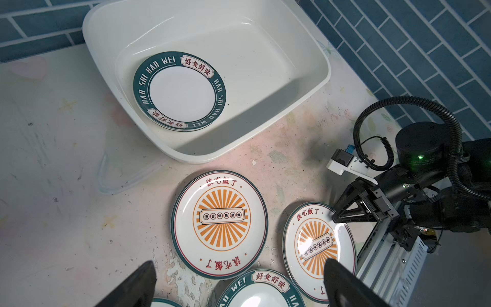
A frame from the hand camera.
Prompt: How far ahead of the fingertips is the ringed plate at column 261, row 288, measured along the gripper's pointing direction?
Response: About 11.9 cm along the axis.

Prompt: Is the ringed plate at column 261, row 288 located at the right of the gripper, in this picture?
Response: Yep.

Prompt: What's the along-axis gap between the gripper tips and the lettered plate at column 219, row 224?
Response: 17.9 cm.

Prompt: left/right distance from the fingertips to the lettered plate at column 219, row 224
Response: 4.0 cm left, approximately.

